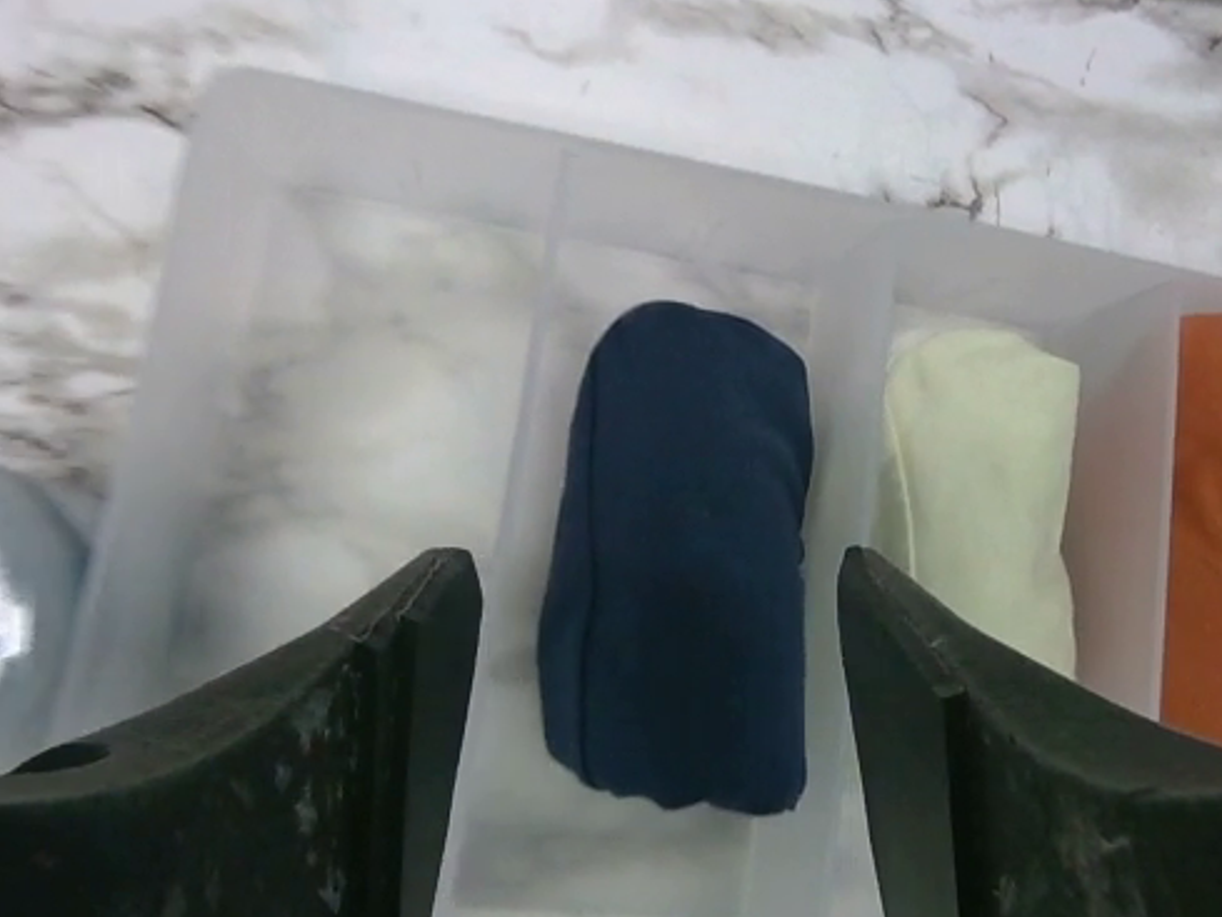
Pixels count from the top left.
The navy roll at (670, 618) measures 54 millimetres across.
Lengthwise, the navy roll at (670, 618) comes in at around 107 millimetres.
